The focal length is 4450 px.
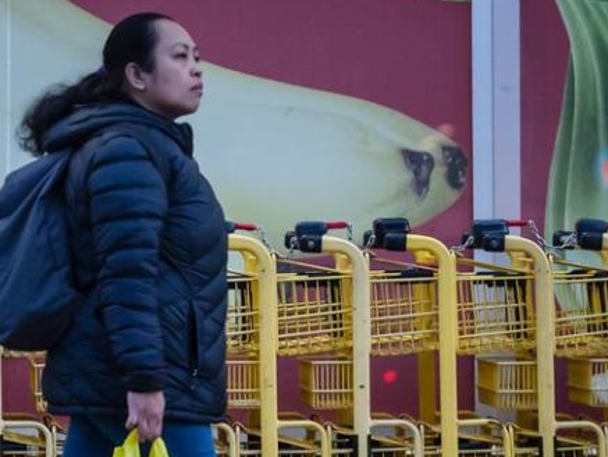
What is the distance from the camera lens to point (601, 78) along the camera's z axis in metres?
18.1

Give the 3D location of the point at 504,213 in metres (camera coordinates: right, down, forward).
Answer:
(0.80, -0.06, 17.88)

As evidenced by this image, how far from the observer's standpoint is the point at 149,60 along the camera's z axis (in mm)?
11878

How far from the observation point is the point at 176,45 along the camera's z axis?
469 inches

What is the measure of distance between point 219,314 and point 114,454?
491 millimetres

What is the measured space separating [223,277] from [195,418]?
38 centimetres

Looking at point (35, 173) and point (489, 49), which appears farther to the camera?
point (489, 49)

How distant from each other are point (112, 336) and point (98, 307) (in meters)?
0.25

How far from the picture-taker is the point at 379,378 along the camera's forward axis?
18.0 metres

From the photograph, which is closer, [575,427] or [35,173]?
[35,173]

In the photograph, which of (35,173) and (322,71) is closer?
(35,173)

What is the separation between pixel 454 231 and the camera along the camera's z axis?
59.0ft

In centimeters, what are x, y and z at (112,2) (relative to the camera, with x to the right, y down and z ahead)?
(-77, -90, 1781)

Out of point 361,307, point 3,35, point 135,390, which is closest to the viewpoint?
point 135,390

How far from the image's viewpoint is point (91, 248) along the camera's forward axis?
38.0 feet

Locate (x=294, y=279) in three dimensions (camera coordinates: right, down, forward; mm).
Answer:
(-32, 169, 14856)

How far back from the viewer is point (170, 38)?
11.9 meters

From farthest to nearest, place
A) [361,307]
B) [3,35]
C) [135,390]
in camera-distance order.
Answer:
[3,35] → [361,307] → [135,390]

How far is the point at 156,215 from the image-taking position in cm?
1128

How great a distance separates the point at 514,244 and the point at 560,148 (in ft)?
11.3

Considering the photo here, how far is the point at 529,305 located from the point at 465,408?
9.20 ft

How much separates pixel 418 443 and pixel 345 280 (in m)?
0.68

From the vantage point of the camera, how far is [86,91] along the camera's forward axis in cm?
1205
